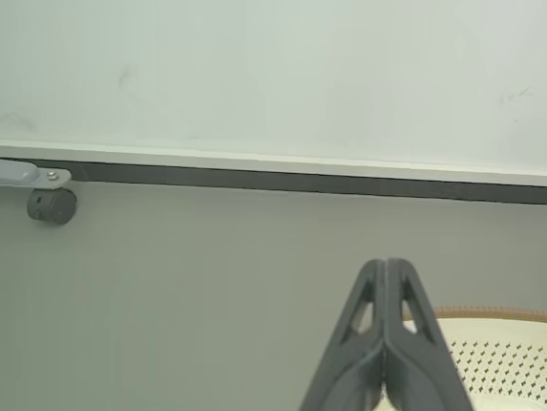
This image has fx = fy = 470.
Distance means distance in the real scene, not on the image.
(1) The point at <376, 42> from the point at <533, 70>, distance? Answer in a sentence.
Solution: Going straight from the point at <376, 42> to the point at <533, 70> covers 23.2 centimetres.
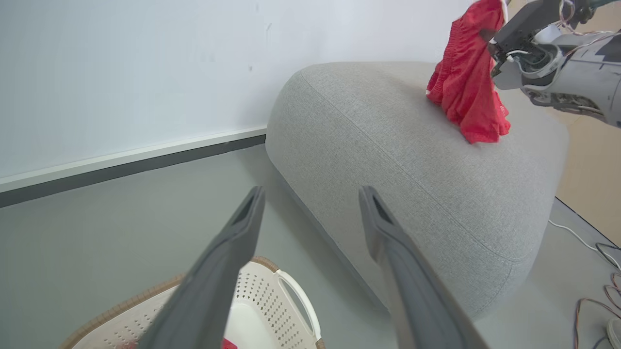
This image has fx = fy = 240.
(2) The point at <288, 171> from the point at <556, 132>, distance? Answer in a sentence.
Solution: Going straight from the point at <288, 171> to the point at <556, 132> covers 78.4 centimetres.
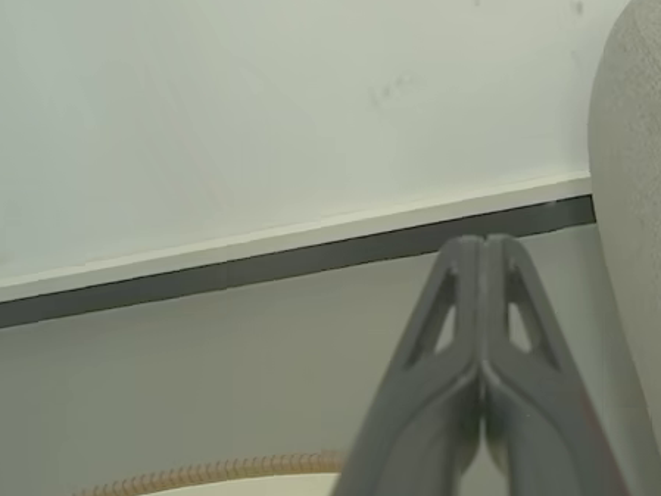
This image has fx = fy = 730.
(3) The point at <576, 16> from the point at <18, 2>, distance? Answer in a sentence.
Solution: Going straight from the point at <576, 16> to the point at <18, 2> covers 49.6 centimetres.
